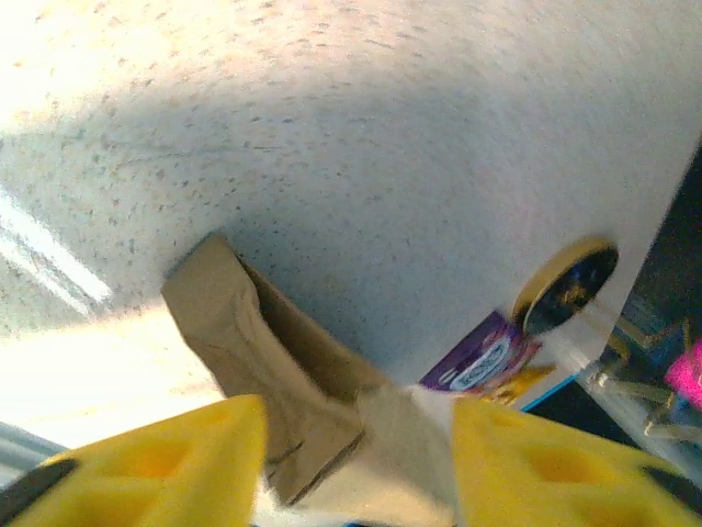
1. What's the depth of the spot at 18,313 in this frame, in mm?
241 mm or so.
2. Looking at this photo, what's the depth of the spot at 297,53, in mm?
The camera is 222 mm from the spot at 297,53.
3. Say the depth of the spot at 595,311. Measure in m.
Its depth is about 0.703 m.
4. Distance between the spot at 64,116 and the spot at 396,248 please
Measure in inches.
Looks like 9.6 in.
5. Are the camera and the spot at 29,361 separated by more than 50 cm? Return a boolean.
False
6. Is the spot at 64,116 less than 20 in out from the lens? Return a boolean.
True
